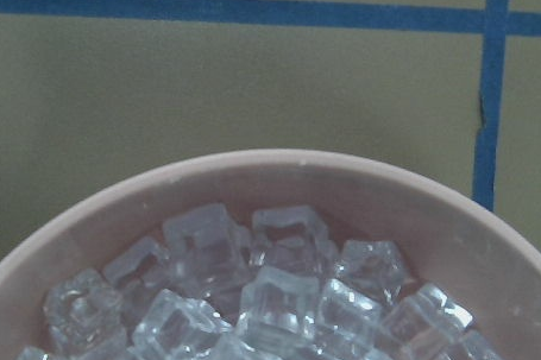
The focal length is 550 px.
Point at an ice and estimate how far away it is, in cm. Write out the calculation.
Pixel: (291, 242)
Edge pixels: (254, 239), (332, 242)
Apparent size = √((332 − 254)² + (242 − 239)²) = 78 px
Real size ≈ 2.7 cm
Depth = focal length × real size / apparent size = 550 × 2.7 / 78 = 19.0 cm
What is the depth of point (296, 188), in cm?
16.1
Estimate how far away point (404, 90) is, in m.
0.23
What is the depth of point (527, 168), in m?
0.24
